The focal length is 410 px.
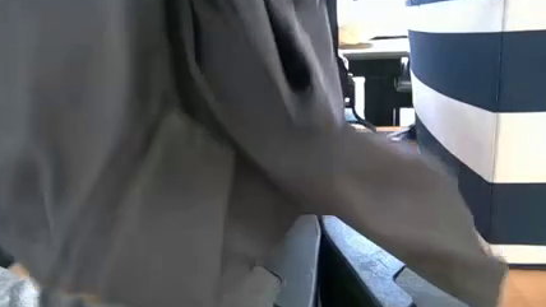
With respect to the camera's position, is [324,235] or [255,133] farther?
[255,133]

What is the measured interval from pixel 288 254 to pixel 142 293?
0.179 ft

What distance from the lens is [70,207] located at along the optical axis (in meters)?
0.12

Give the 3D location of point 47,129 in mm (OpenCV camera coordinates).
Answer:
(-64, -7, 115)

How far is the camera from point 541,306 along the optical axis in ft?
1.22

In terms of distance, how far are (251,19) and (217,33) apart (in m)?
0.01

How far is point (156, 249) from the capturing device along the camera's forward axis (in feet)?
0.38

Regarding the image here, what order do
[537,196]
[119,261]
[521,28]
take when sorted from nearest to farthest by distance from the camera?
[119,261] → [521,28] → [537,196]

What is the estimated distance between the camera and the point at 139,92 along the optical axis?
11.5 cm

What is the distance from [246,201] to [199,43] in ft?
0.15

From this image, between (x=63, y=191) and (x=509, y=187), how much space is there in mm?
406

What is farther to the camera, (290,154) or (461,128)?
(461,128)

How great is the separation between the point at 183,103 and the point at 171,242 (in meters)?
0.04

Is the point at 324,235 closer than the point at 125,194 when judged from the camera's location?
Yes

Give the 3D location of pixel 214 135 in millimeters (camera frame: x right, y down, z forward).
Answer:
(-17, -5, 122)

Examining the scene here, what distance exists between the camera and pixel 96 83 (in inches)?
4.48

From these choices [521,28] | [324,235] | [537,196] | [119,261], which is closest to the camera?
[324,235]

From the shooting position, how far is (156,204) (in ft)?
0.39

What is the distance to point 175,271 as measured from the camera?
0.11m

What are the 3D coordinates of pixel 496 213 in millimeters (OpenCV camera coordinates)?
(224, 60, 413)

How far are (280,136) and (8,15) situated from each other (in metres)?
0.08

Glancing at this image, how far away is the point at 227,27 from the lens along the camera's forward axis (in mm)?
113

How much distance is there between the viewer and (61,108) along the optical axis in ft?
0.38
